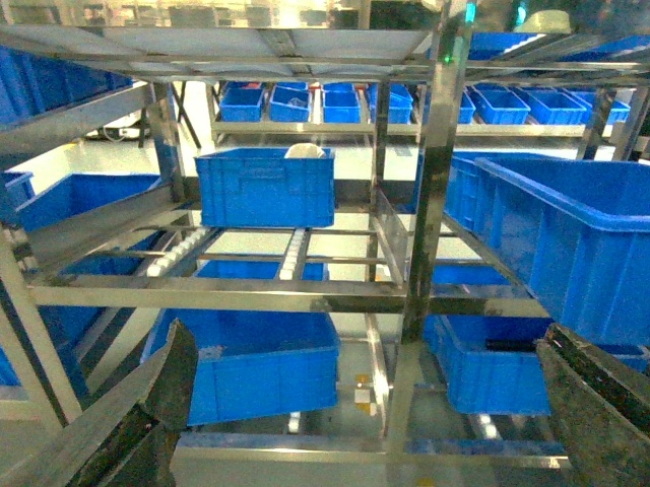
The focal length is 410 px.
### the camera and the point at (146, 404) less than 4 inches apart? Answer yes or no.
Yes

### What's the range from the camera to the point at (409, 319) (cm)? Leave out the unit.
67.8

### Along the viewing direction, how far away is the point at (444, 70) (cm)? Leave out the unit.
50.0

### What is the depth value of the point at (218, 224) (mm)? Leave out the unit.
945

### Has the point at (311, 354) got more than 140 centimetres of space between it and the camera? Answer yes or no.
No

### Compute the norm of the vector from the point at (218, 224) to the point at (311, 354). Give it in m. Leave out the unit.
0.363

